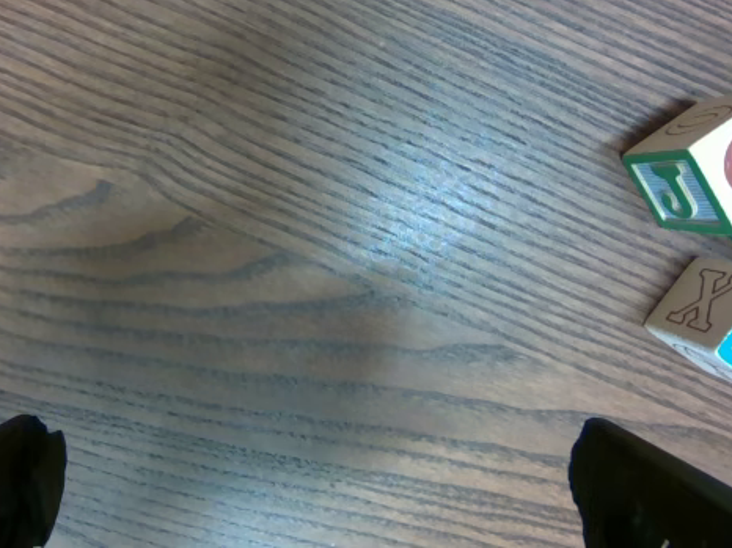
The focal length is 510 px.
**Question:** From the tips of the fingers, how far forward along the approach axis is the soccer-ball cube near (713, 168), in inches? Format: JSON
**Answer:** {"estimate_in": 2.6}

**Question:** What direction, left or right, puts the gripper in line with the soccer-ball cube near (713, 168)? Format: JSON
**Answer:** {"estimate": "right"}

